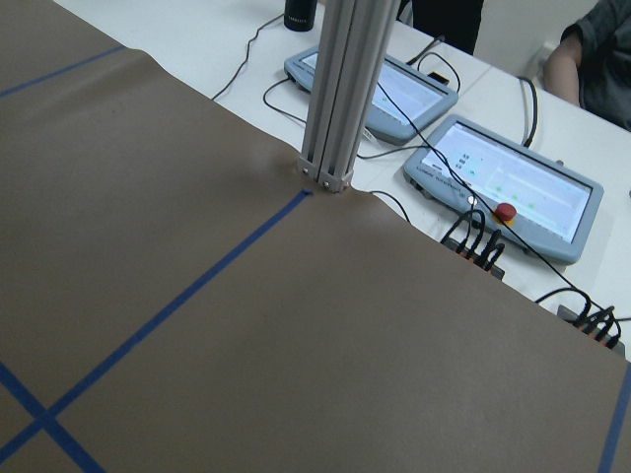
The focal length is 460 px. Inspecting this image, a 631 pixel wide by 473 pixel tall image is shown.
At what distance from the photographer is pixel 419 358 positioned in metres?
0.446

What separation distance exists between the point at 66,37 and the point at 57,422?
0.598 m

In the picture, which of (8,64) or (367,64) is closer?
(367,64)

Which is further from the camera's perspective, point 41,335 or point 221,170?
point 221,170

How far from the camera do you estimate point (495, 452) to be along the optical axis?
0.398 metres

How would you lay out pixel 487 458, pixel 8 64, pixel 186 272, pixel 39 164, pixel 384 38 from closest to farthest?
pixel 487 458 → pixel 384 38 → pixel 186 272 → pixel 39 164 → pixel 8 64

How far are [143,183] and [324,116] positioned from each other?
227 millimetres

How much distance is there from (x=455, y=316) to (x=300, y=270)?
0.563 feet

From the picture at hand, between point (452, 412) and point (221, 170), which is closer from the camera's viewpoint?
point (452, 412)

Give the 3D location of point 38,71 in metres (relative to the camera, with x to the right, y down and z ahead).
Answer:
(-0.393, -0.232, 0.643)

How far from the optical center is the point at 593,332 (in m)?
0.578

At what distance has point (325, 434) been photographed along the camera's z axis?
1.269 ft

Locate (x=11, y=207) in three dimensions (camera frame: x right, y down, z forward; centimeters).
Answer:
(-32.7, -3.0, 48.7)

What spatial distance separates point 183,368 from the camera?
0.404 metres

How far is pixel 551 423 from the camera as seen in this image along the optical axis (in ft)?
1.391

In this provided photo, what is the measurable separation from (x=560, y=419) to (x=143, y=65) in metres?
0.698

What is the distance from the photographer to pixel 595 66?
48.42 inches

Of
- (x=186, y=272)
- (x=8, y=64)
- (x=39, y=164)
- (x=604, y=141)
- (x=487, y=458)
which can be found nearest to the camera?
(x=487, y=458)

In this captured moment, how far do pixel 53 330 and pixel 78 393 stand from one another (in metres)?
0.067

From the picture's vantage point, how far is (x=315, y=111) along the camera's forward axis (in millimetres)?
511

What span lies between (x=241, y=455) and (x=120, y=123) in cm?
44.5

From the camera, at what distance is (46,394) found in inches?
14.65

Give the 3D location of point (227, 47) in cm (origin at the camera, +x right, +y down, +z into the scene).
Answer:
(-18.7, -39.1, 95.1)
